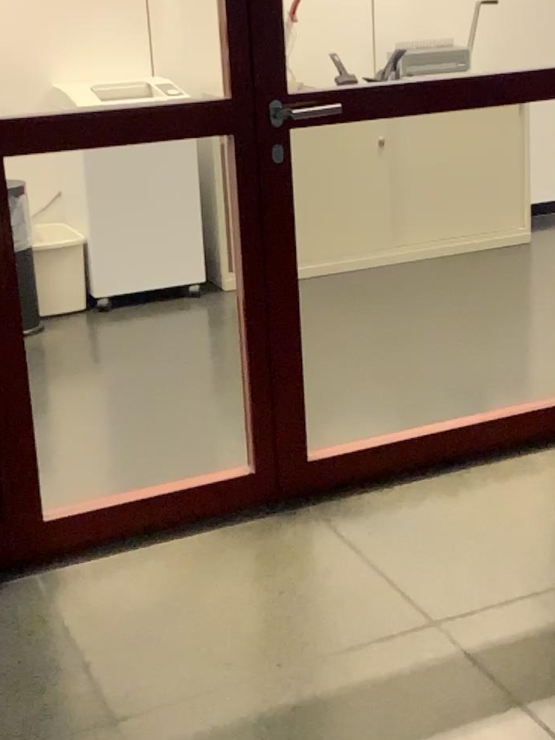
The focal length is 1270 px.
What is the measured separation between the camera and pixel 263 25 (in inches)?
122

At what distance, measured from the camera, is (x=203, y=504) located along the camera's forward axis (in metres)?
3.39

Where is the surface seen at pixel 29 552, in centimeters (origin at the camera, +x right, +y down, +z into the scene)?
(-60, 44, 319)

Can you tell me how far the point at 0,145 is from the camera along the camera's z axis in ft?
9.49

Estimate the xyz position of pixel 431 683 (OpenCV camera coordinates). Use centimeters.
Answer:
(31, 63, 261)

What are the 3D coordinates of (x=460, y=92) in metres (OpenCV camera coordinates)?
(0.51, -0.77, 3.46)

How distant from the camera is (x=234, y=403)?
4.25 metres

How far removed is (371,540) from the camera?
3234mm

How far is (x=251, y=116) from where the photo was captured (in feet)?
10.3

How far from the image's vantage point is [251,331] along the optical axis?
334cm

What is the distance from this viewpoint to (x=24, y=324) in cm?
315

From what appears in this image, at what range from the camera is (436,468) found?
362cm
